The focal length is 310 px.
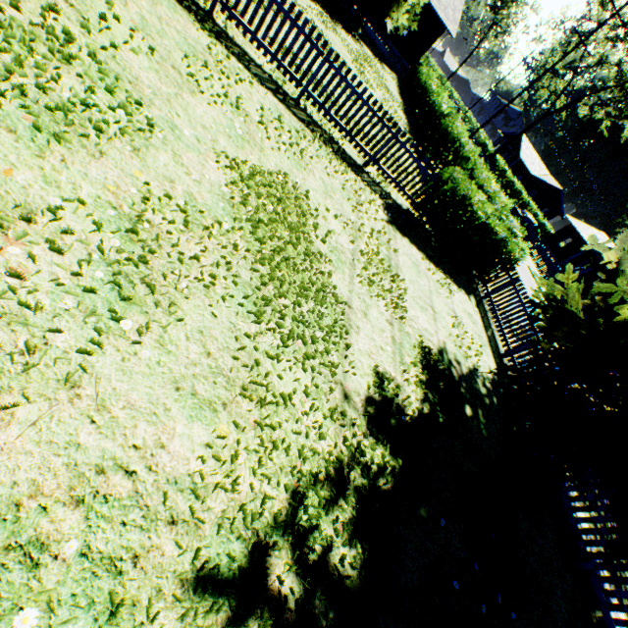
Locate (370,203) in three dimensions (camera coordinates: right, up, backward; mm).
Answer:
(1453, 2843, -8086)

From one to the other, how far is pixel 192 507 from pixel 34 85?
444 centimetres

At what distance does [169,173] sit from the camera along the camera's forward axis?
3969mm

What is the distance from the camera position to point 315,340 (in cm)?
420

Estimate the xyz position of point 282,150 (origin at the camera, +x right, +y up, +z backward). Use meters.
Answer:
(-0.64, 3.29, -6.32)

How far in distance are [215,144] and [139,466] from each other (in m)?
4.58

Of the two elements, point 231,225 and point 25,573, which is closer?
point 25,573

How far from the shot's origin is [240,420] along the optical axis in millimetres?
3051

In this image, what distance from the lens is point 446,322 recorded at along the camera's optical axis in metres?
7.86

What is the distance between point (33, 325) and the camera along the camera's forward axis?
2287 millimetres

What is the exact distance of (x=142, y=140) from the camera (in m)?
3.93

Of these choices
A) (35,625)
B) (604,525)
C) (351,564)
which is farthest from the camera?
(604,525)

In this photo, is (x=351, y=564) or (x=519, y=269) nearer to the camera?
(x=351, y=564)

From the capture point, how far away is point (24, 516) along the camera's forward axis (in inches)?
73.6

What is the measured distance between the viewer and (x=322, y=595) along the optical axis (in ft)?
8.89

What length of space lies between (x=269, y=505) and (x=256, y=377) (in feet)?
3.91

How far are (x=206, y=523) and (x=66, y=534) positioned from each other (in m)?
0.91

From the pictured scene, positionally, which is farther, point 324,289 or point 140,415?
point 324,289

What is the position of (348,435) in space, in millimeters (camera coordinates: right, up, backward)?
(432, -1502, -3893)

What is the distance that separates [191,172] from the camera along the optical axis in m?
4.25

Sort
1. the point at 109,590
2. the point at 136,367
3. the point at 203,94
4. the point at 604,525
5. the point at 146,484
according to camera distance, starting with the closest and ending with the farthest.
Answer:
the point at 109,590
the point at 146,484
the point at 136,367
the point at 203,94
the point at 604,525

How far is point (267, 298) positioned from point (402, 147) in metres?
7.21

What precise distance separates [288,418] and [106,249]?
2458 mm
